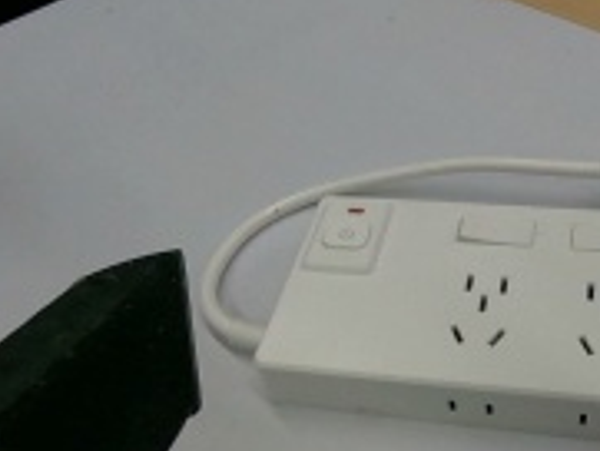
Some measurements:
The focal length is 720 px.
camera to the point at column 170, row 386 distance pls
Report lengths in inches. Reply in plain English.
Relative to the camera, the point at column 170, row 386 sits at a depth of 3.6 inches.

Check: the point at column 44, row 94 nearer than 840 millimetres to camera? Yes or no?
Yes

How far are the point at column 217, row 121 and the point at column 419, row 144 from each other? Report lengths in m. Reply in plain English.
Measured point to point, the point at column 217, row 121 and the point at column 419, row 144 are 0.118 metres apart.

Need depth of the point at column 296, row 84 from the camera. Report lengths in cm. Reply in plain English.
From the viewpoint of this photo, the point at column 296, row 84 is 42.4 centimetres away.

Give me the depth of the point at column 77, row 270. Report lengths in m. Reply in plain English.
In this image, the depth of the point at column 77, row 270 is roughly 0.354 metres.

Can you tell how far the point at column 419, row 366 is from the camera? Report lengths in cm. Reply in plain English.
The camera is separated from the point at column 419, row 366 by 24.0 centimetres.

